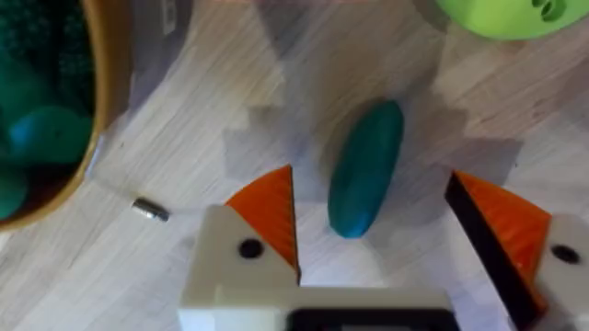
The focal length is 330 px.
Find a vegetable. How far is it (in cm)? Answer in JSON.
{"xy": [365, 169], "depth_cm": 17.7}
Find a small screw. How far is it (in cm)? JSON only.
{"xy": [150, 211], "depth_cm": 22.7}
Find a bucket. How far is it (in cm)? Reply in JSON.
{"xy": [68, 109], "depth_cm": 10.0}
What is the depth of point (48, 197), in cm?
10.4
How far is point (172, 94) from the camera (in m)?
0.186
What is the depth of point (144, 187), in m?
0.221
